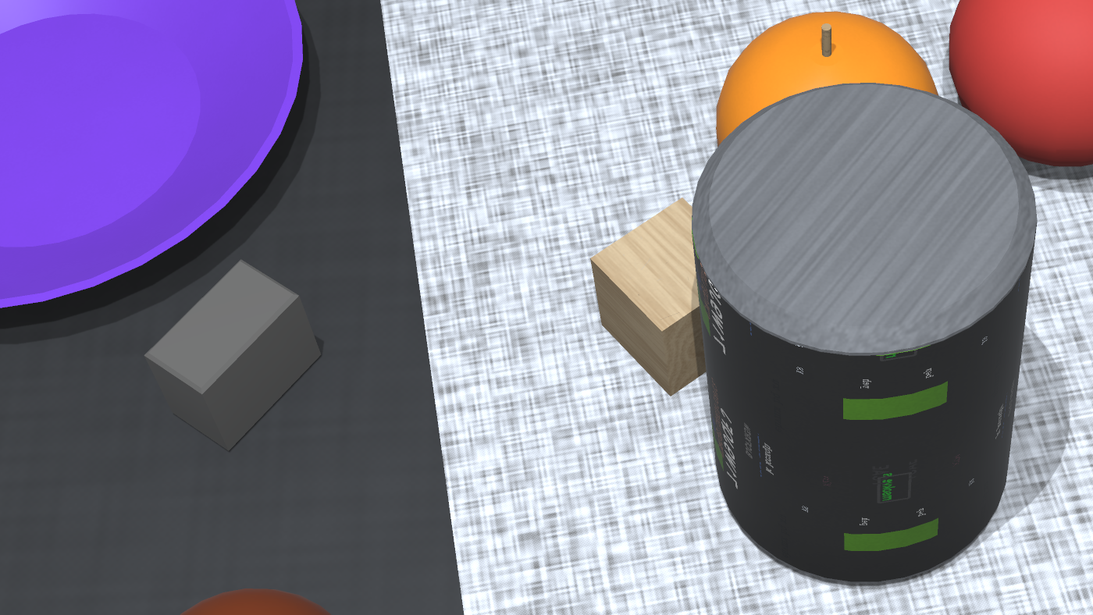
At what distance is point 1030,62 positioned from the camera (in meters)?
0.541

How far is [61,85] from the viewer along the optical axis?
642 millimetres

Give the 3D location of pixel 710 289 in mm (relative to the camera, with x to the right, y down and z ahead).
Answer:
(35, -4, 447)

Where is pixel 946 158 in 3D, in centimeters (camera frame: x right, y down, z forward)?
(8.7, -3.2, 45.0)

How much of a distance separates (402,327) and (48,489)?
106 mm

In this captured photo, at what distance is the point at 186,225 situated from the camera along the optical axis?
58.0 cm

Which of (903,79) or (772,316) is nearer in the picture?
(772,316)

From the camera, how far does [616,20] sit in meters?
0.635

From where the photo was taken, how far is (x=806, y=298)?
433 millimetres

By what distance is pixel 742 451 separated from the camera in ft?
1.603

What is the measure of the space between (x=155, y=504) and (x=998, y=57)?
0.253m

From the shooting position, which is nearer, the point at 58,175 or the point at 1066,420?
the point at 1066,420

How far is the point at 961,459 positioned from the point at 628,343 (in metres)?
0.115

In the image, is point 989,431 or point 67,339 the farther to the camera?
point 67,339

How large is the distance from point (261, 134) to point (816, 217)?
21.0cm

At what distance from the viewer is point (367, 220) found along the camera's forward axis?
0.602 metres

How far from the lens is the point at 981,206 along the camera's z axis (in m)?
0.441
